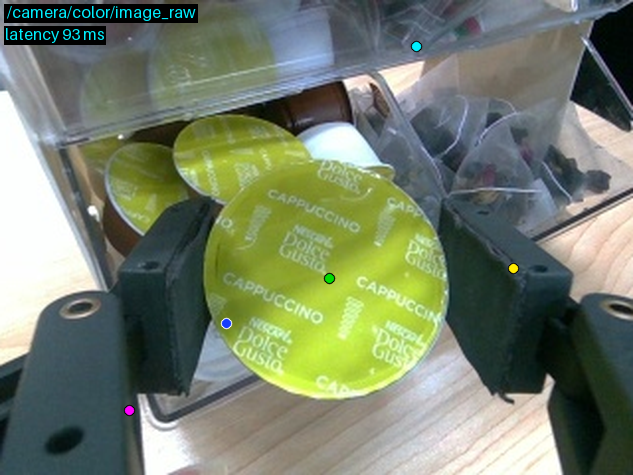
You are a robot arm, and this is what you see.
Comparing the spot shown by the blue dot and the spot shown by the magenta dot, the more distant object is the spot shown by the blue dot.
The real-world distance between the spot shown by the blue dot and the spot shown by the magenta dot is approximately 0.030 meters.
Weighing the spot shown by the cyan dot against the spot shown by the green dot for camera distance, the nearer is the spot shown by the green dot.
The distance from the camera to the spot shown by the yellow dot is 0.075 meters.
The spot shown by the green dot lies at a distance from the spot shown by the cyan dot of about 0.126 meters.
